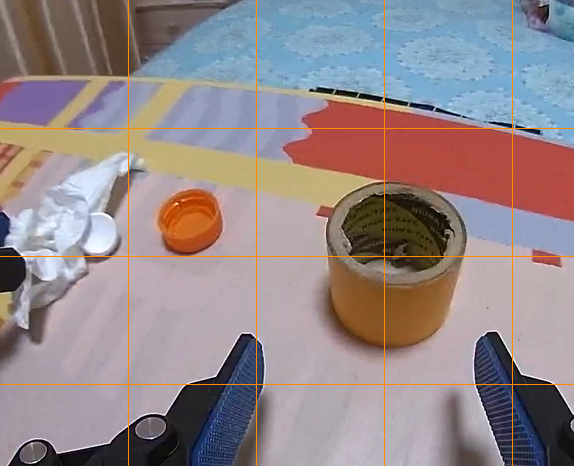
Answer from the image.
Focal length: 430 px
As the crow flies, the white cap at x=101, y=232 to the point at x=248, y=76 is 752 mm.
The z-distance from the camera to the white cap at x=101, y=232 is 197 mm.
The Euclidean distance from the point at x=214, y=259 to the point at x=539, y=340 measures 142 mm.
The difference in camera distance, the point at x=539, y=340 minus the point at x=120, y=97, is -167 mm.
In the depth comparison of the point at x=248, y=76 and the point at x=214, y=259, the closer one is the point at x=214, y=259.
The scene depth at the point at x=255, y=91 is 282 mm.
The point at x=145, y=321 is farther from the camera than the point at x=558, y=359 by 40 mm.
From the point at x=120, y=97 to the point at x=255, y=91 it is 114 mm.
